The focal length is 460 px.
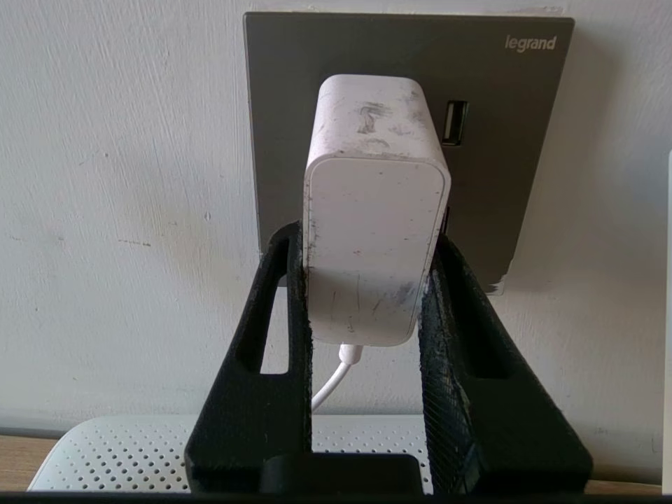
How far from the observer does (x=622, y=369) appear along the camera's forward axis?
191 millimetres

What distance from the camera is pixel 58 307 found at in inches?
7.94

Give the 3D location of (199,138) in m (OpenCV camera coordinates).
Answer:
(-0.048, -0.040, 0.159)

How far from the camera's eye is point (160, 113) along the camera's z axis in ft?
0.510

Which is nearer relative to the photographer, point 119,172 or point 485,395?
point 485,395

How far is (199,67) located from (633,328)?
18.7 cm

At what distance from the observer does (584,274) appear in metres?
0.172

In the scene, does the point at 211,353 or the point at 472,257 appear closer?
the point at 472,257

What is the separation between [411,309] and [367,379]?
0.303ft

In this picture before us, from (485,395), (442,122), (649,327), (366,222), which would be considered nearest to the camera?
(485,395)

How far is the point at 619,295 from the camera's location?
0.575 ft

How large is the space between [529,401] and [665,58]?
12.2cm

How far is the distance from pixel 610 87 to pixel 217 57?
0.400ft

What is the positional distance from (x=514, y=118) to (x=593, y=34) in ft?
0.103

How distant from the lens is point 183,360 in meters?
0.209

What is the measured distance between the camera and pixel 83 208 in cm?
17.6

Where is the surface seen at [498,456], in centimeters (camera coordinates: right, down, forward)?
(2.4, 3.0, 6.7)

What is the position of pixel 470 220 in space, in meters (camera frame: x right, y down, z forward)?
(0.045, -0.010, 0.157)

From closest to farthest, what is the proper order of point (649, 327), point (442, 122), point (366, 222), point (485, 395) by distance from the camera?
point (485, 395)
point (366, 222)
point (442, 122)
point (649, 327)

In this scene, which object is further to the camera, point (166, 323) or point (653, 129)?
point (166, 323)

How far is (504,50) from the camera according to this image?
0.132 metres

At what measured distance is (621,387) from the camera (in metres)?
0.195

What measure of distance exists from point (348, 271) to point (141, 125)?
9.8cm
